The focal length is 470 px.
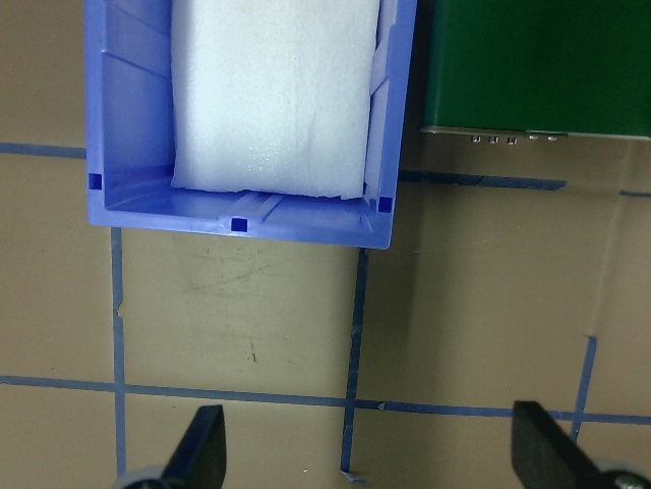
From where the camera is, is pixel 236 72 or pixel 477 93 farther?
pixel 236 72

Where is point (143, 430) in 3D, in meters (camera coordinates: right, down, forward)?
(-0.197, 0.197, 0.497)

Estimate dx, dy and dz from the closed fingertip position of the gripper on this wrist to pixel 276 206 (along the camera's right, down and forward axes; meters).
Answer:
(-0.055, -0.088, 0.216)

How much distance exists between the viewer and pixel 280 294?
1.521 feet

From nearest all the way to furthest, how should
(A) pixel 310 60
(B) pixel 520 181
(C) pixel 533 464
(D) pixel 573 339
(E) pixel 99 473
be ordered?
(C) pixel 533 464, (A) pixel 310 60, (B) pixel 520 181, (D) pixel 573 339, (E) pixel 99 473

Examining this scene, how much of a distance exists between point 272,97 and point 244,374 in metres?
0.274

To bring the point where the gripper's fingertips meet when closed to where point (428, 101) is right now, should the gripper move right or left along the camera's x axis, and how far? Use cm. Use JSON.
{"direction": "right", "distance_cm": 6.6}

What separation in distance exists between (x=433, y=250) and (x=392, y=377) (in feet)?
0.456

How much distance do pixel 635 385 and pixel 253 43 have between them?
501mm

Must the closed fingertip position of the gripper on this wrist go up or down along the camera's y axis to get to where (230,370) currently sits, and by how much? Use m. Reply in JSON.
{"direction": "down", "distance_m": 0.071}

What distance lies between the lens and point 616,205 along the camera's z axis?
0.444 meters

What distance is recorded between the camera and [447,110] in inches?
14.22

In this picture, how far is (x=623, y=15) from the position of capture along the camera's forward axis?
0.345 meters

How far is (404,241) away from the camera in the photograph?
0.452 m

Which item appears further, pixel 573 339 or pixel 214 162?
pixel 573 339

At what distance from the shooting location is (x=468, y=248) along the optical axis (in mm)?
453

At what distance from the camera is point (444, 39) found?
35.4cm

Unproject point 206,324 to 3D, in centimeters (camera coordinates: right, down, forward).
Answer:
(-12.3, 8.1, 47.1)

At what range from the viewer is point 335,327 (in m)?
0.471

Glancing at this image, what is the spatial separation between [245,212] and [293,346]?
0.189m

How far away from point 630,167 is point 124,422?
562 mm

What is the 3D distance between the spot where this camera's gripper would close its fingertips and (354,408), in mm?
349

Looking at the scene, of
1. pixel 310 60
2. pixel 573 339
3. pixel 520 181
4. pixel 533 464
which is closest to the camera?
pixel 533 464

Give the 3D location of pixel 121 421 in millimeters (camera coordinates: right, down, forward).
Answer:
(-220, 187, 495)

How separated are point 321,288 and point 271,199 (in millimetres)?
110

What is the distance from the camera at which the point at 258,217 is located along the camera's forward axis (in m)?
0.323

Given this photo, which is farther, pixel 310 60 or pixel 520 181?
pixel 520 181
